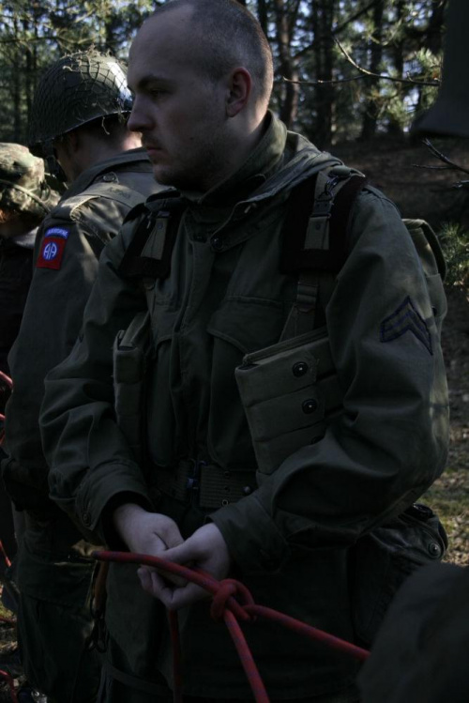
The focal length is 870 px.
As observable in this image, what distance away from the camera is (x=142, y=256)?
2244 millimetres

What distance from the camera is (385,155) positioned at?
57.3ft

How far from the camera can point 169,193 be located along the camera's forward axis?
232cm

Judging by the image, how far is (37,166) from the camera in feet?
13.5

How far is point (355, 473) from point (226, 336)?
46 cm

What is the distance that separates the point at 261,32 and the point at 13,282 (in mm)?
1918

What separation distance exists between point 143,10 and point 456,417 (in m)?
5.15

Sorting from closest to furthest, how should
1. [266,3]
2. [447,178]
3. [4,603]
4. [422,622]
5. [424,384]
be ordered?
[422,622], [424,384], [4,603], [266,3], [447,178]

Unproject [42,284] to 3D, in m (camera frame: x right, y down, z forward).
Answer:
(-0.63, -0.22, 2.85)

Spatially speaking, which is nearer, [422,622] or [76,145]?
[422,622]

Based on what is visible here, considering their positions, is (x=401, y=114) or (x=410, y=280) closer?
(x=410, y=280)

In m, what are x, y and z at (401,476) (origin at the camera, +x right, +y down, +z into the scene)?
(0.34, 0.25, 1.76)

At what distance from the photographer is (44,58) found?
39.7ft

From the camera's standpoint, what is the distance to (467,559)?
15.3 ft

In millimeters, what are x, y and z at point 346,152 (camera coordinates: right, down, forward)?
(2326, -4126, 18047)

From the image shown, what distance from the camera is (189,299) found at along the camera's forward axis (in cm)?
208

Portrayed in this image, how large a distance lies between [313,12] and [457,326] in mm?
6120

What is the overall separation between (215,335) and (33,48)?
8461 mm

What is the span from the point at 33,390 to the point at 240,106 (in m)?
1.27

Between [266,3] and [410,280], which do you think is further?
[266,3]

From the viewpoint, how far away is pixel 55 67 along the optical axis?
3496 mm

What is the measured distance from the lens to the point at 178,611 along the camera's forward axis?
2043 mm

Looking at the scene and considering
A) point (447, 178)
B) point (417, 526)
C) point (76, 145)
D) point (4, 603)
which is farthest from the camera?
point (447, 178)
